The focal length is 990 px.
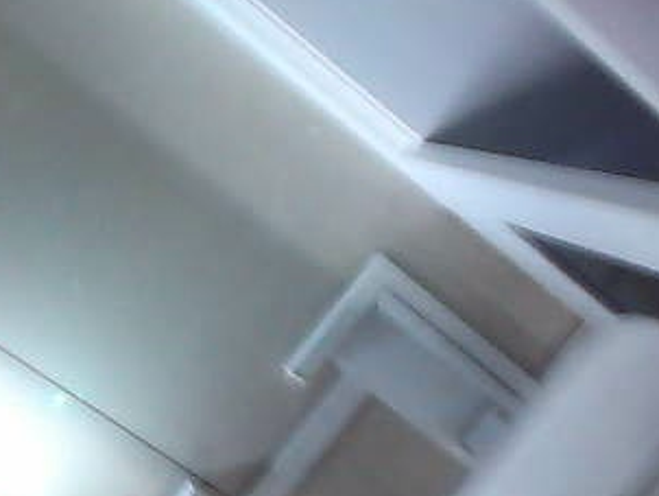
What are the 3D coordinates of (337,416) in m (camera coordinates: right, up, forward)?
(0.005, -0.107, 0.636)

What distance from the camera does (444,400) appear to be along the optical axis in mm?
656

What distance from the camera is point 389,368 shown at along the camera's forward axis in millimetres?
642

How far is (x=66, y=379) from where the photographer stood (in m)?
0.58

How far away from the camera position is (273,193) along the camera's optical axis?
60.8 centimetres

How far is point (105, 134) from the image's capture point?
0.57 meters

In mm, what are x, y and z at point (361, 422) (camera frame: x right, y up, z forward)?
(20, -111, 641)

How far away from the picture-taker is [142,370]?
597mm

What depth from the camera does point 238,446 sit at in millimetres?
620

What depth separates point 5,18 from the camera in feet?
1.80

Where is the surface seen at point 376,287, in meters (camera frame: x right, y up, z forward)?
(0.029, -0.025, 0.634)

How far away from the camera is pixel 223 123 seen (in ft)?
1.95
